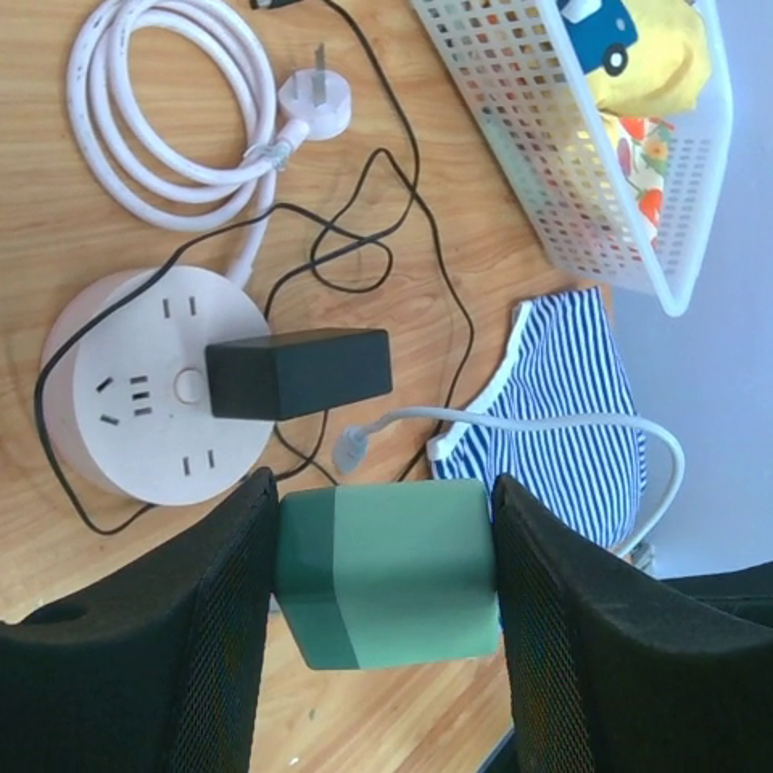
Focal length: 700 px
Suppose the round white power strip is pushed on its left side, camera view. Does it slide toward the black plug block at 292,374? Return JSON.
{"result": "yes"}
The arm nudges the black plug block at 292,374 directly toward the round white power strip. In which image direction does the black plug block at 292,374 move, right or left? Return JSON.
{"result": "left"}
